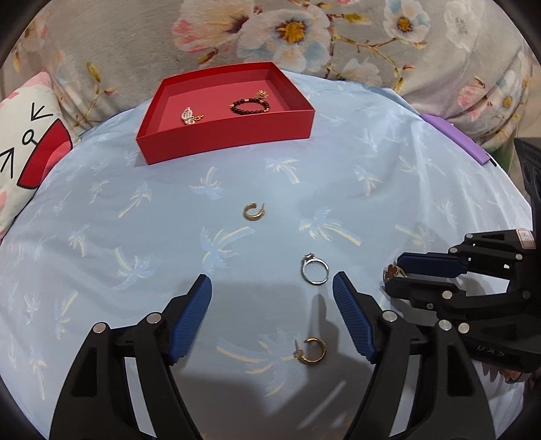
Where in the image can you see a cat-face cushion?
(23,149)

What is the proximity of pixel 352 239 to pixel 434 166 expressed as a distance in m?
0.25

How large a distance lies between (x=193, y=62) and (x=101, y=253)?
0.44 m

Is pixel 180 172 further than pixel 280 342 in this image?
Yes

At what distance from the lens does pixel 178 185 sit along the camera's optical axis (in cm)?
21.4

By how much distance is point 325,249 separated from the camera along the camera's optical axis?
0.16 m

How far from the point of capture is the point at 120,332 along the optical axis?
62 millimetres

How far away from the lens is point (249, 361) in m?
0.10

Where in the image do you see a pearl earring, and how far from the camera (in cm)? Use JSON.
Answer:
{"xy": [189, 116], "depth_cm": 29.7}

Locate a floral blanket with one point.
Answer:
(304, 34)

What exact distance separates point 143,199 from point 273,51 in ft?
1.39

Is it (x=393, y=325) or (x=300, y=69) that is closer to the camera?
(x=393, y=325)

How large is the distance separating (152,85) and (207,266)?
48.3 centimetres

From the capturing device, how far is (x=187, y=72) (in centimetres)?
33.4

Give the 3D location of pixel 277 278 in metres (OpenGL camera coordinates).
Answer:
(0.005, -0.042, -0.143)

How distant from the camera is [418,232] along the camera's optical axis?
0.555 feet

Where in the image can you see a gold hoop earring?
(253, 212)

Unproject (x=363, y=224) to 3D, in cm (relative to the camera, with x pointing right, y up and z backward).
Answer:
(8.4, -0.5, -17.7)

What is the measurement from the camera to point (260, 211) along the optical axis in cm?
18.5

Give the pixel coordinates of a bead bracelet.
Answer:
[249,107]

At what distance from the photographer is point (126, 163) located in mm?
254

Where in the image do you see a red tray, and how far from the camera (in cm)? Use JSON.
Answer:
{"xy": [223, 142], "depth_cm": 25.7}
